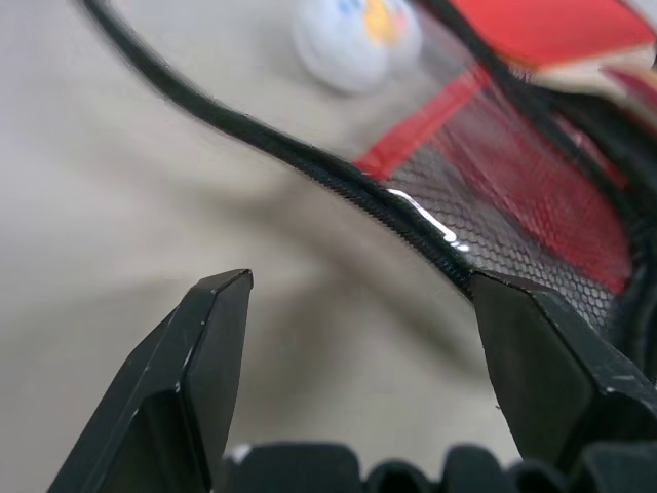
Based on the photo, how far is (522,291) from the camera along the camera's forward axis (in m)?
0.078

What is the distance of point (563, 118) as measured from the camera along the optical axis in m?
0.191

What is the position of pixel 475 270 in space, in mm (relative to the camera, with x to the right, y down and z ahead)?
(37, 5, 101)

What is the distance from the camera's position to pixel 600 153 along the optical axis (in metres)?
0.186

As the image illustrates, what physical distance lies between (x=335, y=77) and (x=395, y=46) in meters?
0.034

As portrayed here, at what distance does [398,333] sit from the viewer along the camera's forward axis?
0.448 feet

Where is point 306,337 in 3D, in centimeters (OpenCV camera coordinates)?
(-0.7, 2.9, 13.3)

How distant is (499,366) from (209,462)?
0.060 meters

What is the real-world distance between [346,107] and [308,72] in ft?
0.079

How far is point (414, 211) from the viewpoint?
0.382 feet

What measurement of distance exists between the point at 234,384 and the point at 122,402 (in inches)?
1.08

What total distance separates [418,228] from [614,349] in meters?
0.059

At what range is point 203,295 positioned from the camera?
3.02 inches

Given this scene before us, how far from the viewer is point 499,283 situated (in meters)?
0.088

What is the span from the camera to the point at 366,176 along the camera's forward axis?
12.1 cm

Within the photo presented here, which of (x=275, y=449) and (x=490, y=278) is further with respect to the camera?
(x=490, y=278)

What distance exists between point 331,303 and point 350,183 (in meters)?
0.042

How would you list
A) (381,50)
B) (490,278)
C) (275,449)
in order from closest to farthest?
(275,449) → (490,278) → (381,50)

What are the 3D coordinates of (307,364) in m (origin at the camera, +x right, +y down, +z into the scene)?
(-0.007, 0.036, 0.128)

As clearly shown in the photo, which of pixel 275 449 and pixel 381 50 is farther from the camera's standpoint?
pixel 381 50

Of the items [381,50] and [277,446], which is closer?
[277,446]

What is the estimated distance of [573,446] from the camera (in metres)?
0.063

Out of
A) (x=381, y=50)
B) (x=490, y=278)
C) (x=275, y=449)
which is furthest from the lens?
(x=381, y=50)
